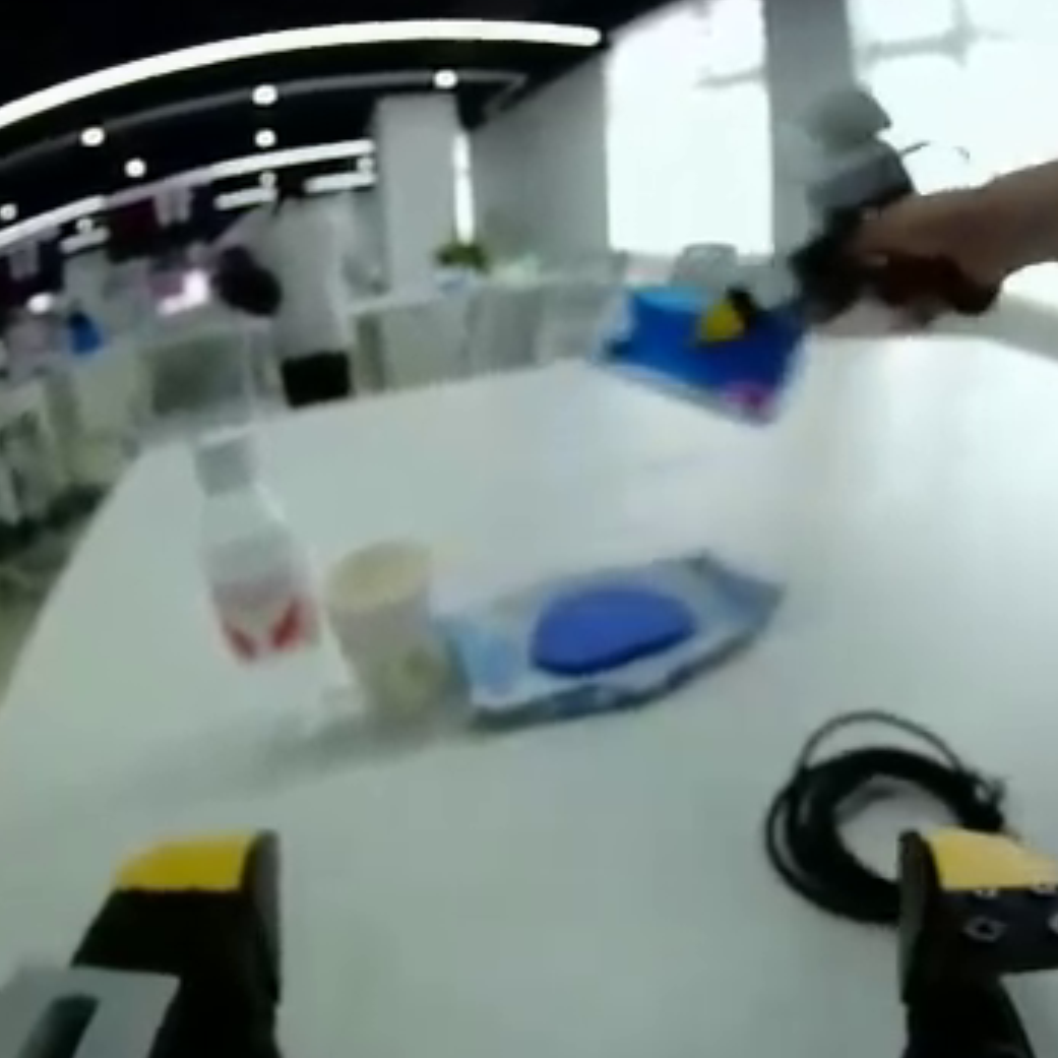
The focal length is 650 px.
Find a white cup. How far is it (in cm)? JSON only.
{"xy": [376, 586], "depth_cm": 34.1}
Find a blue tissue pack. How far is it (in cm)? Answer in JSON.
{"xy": [660, 623], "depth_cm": 41.9}
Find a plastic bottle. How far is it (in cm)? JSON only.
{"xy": [254, 556], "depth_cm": 29.3}
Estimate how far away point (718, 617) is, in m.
0.43
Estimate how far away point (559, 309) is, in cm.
254.5
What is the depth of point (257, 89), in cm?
355.5
